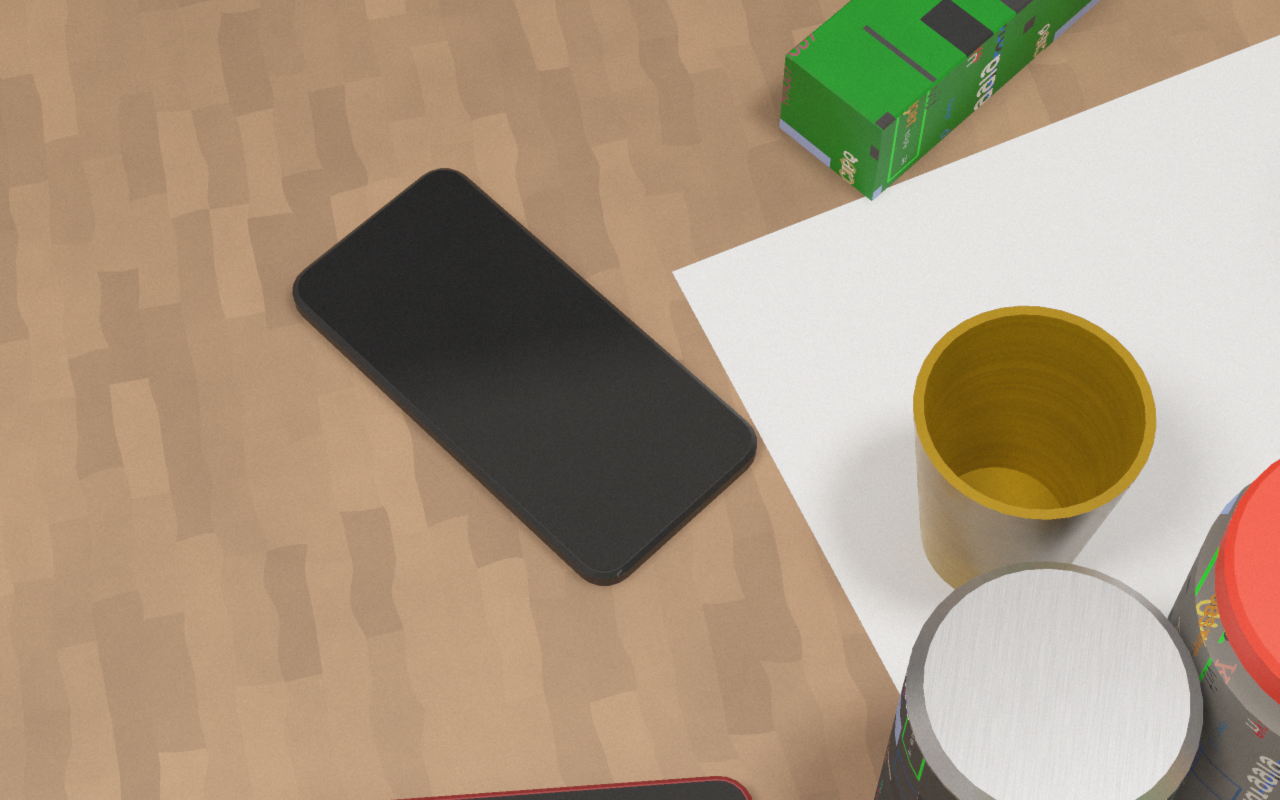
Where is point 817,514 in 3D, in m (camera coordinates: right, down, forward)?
(0.055, 0.035, 0.741)

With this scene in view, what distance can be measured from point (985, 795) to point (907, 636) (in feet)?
0.461

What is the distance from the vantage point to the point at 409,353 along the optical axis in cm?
75.9

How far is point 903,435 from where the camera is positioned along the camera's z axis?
754mm

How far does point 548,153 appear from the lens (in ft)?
2.642

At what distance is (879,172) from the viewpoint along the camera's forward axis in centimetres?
78.2

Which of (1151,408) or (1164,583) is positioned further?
(1164,583)

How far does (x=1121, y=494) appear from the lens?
2.157 ft

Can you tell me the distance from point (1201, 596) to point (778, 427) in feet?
0.609

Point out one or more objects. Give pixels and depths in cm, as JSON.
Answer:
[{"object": "cup", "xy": [1024, 438], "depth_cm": 73.0}]

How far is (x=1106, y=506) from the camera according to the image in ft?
2.158

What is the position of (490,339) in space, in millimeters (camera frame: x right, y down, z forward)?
(-47, -19, 762)

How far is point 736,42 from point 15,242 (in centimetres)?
25.2

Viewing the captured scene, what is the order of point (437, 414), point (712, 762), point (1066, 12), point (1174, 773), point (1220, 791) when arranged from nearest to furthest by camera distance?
1. point (1174, 773)
2. point (1220, 791)
3. point (712, 762)
4. point (437, 414)
5. point (1066, 12)

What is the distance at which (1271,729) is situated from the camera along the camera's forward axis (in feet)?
1.925

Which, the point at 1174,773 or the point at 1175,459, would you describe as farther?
the point at 1175,459

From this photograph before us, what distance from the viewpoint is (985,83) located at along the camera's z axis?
0.802m

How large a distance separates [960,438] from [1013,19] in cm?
14.9
